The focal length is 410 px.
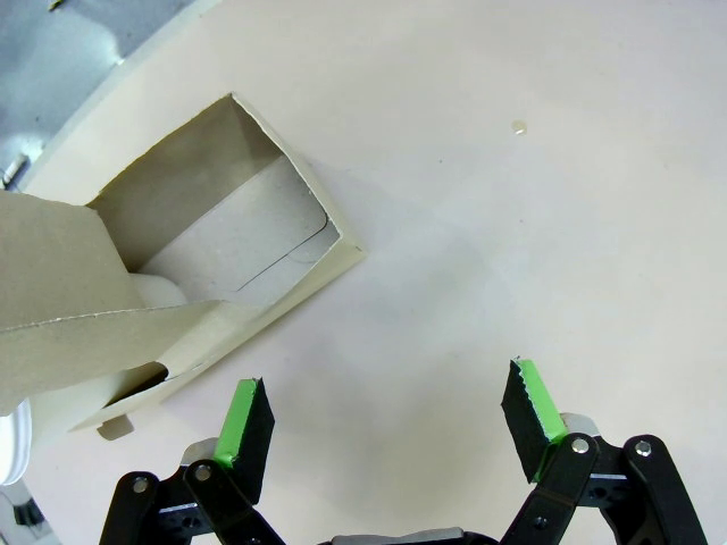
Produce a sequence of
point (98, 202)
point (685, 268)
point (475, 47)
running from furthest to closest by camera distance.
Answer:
point (475, 47)
point (685, 268)
point (98, 202)

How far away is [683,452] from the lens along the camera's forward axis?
0.201 meters

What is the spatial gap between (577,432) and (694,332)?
19.9 centimetres

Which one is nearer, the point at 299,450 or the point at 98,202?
the point at 98,202

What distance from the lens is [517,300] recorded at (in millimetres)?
228

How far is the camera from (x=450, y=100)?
24.2cm

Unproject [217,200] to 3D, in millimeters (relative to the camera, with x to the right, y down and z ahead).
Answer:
(-95, -51, 255)

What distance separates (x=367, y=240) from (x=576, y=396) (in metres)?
0.159

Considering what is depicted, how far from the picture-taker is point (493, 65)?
240mm

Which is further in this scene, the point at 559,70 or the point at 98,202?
the point at 559,70

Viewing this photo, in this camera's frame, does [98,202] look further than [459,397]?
No

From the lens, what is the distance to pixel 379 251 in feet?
0.795

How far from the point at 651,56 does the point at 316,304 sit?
1.002 feet

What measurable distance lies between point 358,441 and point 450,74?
0.786 ft

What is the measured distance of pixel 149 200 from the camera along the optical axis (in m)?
0.207

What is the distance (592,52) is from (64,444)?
1.713 feet

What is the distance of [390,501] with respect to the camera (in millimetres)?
230

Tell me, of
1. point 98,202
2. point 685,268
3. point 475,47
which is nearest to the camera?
point 98,202

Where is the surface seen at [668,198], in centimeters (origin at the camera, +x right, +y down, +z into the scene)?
(20.1, -5.3, 21.6)

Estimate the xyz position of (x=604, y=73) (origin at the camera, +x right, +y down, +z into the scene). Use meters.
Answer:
(0.168, -0.143, 0.227)

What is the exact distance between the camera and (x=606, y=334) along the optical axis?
0.218m

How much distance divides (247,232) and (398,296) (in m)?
0.104

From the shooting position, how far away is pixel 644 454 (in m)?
0.077
